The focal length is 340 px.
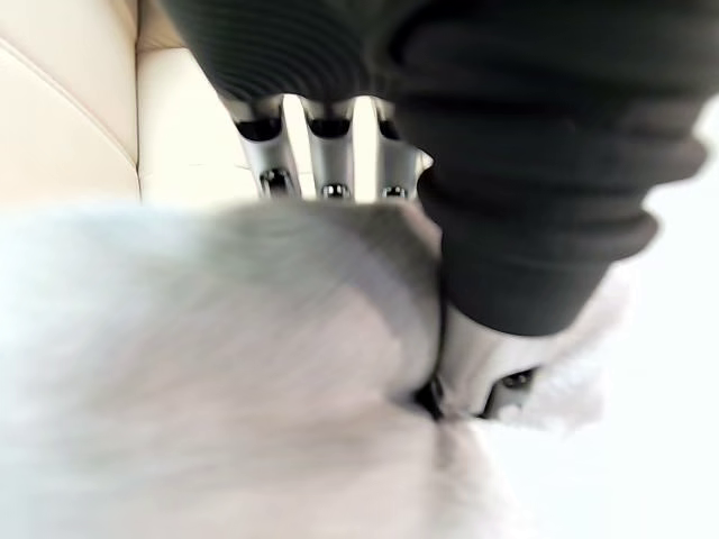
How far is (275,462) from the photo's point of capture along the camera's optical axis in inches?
3.11

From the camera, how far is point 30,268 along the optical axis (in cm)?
7.6

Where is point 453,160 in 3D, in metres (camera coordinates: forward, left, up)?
(0.063, -0.016, 0.022)

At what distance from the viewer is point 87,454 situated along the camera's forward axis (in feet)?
0.223

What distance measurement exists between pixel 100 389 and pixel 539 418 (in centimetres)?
10.6

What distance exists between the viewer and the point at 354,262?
0.295ft

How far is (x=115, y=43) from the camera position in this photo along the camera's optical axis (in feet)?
1.396

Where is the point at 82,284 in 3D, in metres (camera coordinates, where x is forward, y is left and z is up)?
(0.077, 0.064, -0.002)

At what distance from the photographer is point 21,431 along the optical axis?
6.5 cm

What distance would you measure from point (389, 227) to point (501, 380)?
0.049 metres

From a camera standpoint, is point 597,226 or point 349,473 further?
point 349,473

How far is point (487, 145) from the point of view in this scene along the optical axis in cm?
5.8

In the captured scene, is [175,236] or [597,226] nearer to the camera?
[597,226]

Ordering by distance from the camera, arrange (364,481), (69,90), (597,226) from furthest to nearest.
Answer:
1. (69,90)
2. (364,481)
3. (597,226)

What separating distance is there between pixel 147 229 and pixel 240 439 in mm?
57

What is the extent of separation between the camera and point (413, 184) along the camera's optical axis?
0.145 metres

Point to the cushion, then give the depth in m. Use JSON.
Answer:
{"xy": [226, 371], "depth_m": 0.078}

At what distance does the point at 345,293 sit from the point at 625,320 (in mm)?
73
